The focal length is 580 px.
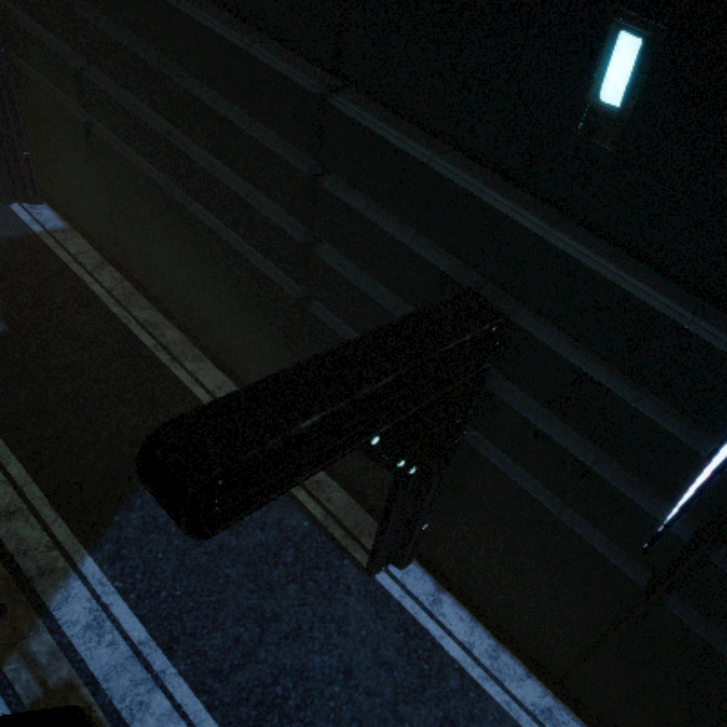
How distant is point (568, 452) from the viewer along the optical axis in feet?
19.5

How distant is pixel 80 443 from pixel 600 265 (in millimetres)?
8565

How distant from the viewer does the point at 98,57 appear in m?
10.3

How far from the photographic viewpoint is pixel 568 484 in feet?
20.0

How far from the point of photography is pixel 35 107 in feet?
42.9

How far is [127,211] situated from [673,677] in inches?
478

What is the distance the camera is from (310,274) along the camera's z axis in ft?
27.0

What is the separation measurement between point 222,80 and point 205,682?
25.2 feet

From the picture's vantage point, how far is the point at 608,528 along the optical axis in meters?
5.88

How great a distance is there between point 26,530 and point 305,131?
667cm

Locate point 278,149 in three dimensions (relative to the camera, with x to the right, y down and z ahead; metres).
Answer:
(-1.00, -2.68, 7.79)

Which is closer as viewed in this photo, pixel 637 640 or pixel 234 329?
pixel 637 640

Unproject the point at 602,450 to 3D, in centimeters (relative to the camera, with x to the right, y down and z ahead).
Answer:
(246, 89, 559)

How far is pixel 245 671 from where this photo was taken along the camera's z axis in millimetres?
7611

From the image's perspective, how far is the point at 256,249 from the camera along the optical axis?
354 inches

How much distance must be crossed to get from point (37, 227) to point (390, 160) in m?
10.8

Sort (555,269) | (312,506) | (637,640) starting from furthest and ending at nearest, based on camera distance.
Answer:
1. (312,506)
2. (637,640)
3. (555,269)

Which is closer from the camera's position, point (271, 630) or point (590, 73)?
point (590, 73)

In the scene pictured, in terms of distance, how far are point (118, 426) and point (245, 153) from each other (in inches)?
199

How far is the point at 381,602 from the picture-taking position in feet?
27.9

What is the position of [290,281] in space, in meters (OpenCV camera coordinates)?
(-0.98, -1.17, 8.86)

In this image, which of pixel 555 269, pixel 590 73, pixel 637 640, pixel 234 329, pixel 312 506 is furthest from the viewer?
pixel 234 329

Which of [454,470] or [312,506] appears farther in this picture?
[312,506]
